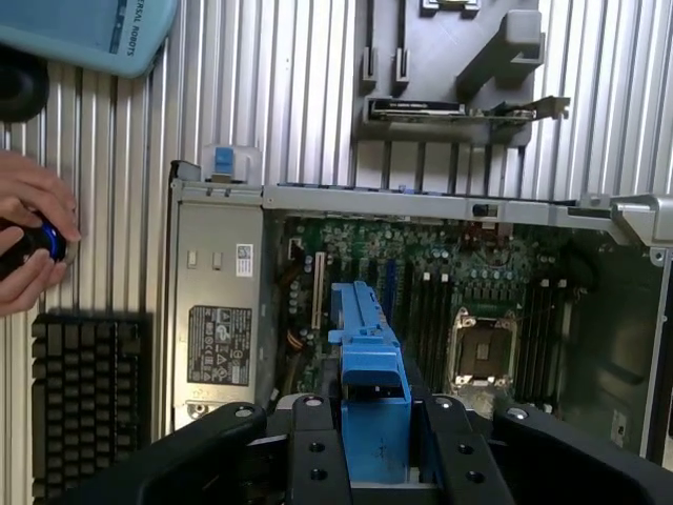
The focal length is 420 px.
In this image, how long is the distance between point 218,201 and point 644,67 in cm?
51.5

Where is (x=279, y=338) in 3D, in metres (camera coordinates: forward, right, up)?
(0.466, -0.064, -0.091)

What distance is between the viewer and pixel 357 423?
117mm

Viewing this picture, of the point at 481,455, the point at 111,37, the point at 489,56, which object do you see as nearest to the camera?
the point at 481,455

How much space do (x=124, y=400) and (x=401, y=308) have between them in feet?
1.10

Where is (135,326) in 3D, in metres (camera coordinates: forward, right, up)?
(0.475, -0.232, -0.080)

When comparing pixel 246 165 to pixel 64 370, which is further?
pixel 64 370

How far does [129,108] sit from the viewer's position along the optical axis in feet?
1.57

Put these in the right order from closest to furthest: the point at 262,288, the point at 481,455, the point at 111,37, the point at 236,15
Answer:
1. the point at 481,455
2. the point at 262,288
3. the point at 111,37
4. the point at 236,15

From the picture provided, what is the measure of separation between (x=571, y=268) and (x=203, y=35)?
0.50 metres

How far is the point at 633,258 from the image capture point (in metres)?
0.37

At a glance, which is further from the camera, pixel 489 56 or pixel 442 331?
pixel 442 331

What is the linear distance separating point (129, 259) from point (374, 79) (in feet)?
1.16

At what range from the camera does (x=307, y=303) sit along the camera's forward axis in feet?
1.57

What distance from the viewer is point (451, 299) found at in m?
0.48

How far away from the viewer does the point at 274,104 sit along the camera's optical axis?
1.560 ft

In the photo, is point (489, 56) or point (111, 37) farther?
point (111, 37)

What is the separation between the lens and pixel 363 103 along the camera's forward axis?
47.1cm

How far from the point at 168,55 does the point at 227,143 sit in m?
0.12

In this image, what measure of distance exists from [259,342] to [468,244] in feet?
0.88

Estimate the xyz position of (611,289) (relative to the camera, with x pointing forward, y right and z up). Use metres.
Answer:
(0.401, 0.270, -0.032)

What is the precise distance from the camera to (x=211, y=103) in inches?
18.67

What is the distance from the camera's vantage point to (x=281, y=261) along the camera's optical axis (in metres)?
0.45
